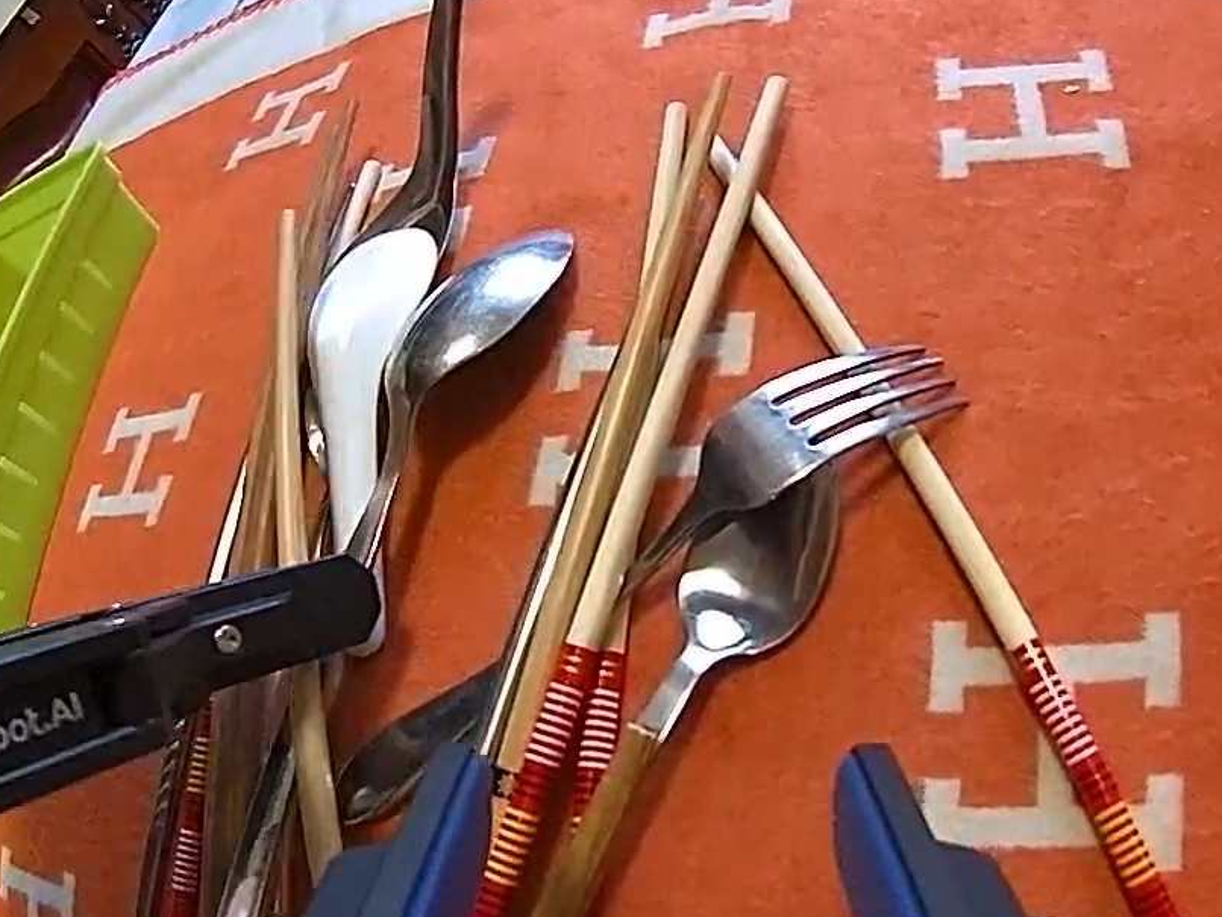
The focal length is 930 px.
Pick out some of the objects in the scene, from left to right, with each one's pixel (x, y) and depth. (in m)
wooden chopstick: [314, 773]; 0.174 m
white spoon: [363, 305]; 0.218 m
metal spoon: [475, 308]; 0.211 m
metal fork: [801, 420]; 0.167 m

